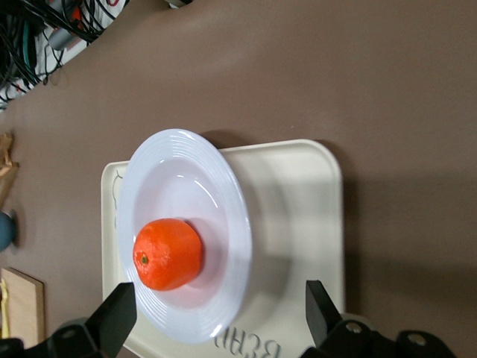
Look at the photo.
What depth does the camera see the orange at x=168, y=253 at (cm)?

The orange at x=168, y=253 sits about 27.6 centimetres away.

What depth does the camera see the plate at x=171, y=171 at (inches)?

The depth is 13.1 inches.

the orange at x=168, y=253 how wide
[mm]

Roughly 69 millimetres.

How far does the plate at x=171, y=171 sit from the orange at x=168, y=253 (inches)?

Best guess: 3.9 inches.

